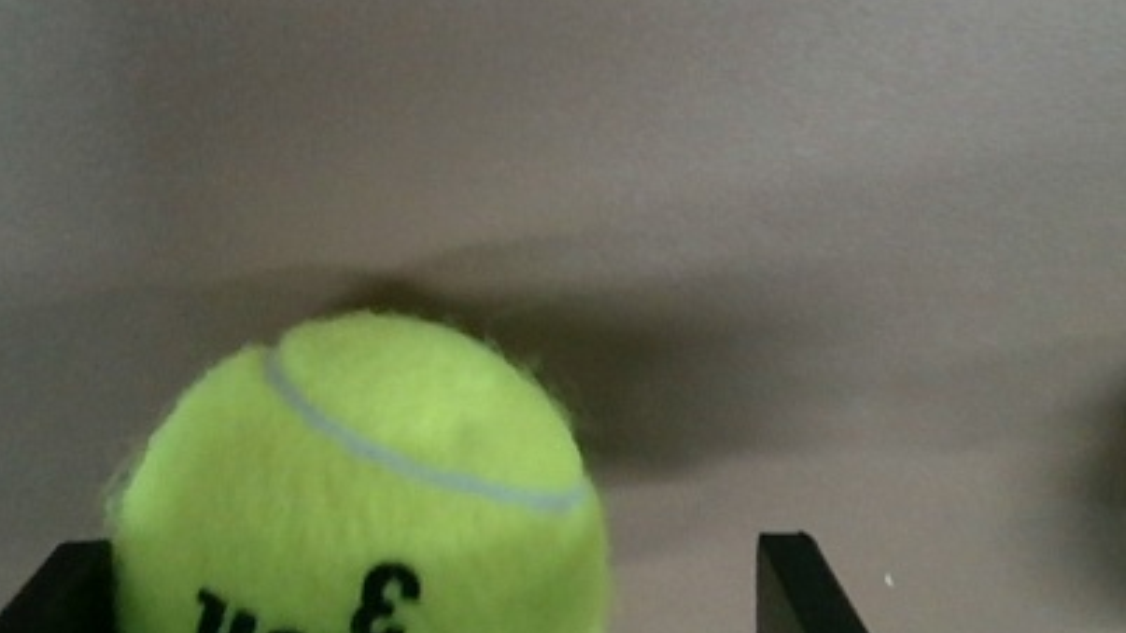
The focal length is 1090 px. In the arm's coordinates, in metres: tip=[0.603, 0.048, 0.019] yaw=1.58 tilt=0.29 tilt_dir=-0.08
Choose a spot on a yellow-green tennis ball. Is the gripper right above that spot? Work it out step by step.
Yellow-green tennis ball: pixel (368, 583)
Going straight down, the gripper lands at: (439, 558)
Offset right in the image ≈ -0.005 m
Offset up in the image ≈ 0.028 m (as if seen from straight overhead; perspective puts the point's pixel below the landing spot)
Image right, in the arm's axes = (cos(yaw), sin(yaw)) = (cos(1.58), sin(1.58)) = (-0.009, 1.000)
Image up, in the arm's axes = (-sin(yaw), cos(yaw)) = (-1.000, -0.009)
Move = offset right * image right + offset up * image up = -0.005 * (-0.009, 1.000) + 0.028 * (-1.000, -0.009) = (-0.028, -0.005) m
Goal = tip + move = (0.603, 0.048) + (-0.028, -0.005) = (0.575, 0.043) m
Length of the move = sqrt((-0.028)^2 + (-0.005)^2) = 0.028 m
Lined up (within 0.02 m)? 0.028 >= 0.02, so no
